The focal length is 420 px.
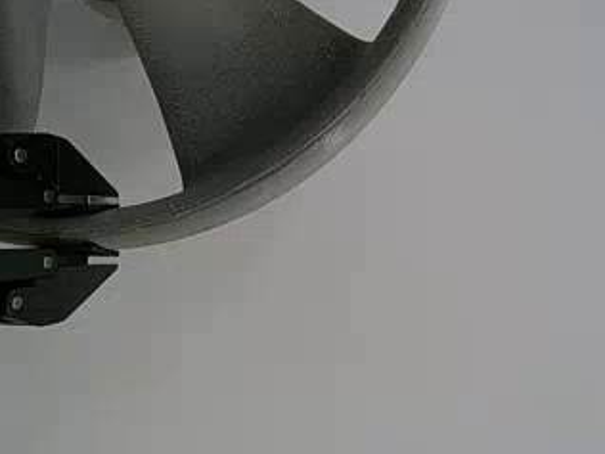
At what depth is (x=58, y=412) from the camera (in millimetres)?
257

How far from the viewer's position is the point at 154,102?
25.9 cm

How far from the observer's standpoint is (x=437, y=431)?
10.67 inches

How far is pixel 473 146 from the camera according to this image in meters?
0.27

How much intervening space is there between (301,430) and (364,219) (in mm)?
142

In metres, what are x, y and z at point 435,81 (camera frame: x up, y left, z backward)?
(0.093, -0.085, -0.269)

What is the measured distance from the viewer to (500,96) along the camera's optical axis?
0.27m

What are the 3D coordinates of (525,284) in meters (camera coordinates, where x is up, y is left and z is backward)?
(-0.037, -0.144, -0.273)

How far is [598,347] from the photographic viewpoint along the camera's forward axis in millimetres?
276

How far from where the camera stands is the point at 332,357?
0.27 m

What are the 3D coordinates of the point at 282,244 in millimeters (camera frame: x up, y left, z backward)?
(-11, 13, -264)

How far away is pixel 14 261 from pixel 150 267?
164mm

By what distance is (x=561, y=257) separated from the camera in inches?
10.80

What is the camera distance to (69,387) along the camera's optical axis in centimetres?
25.8

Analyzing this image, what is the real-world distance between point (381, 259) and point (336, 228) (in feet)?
0.12

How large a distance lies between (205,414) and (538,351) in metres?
0.22

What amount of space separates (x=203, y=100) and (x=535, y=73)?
0.23m

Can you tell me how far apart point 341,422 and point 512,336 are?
0.12 m
